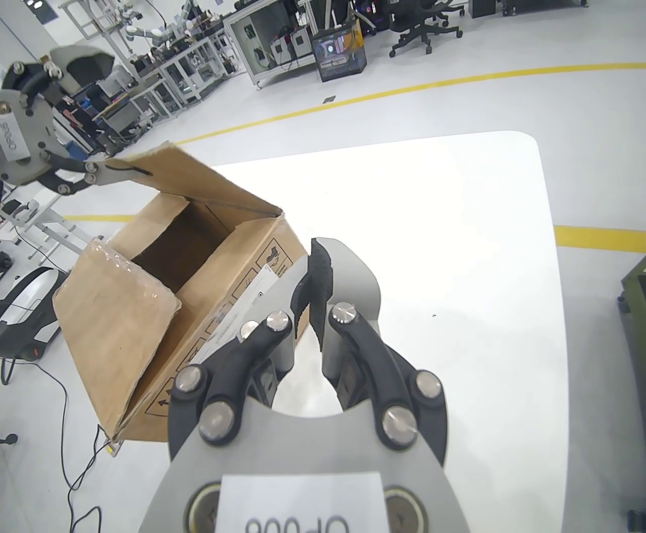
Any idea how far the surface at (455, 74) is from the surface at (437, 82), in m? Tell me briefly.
Somewhere around 0.15 meters.

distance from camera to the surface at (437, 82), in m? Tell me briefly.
Around 1.79 meters.

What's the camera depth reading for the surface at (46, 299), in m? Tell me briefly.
Depth: 1.53 meters.

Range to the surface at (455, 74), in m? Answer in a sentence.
The depth is 1.77 meters.

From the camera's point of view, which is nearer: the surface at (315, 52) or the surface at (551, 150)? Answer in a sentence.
It looks like the surface at (551, 150) is nearer.

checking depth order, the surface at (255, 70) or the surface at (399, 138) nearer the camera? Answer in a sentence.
The surface at (399, 138) is nearer the lens.

